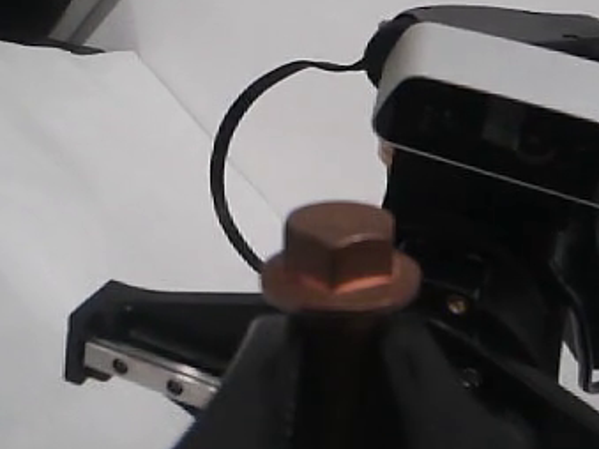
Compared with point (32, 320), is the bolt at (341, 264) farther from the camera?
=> No
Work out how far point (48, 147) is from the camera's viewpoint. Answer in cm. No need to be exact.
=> 63 centimetres
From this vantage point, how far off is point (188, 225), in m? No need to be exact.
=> 0.70 metres
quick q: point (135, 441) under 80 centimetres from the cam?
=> Yes
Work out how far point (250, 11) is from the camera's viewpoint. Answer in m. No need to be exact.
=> 0.86 metres
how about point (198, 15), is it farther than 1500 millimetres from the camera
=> No
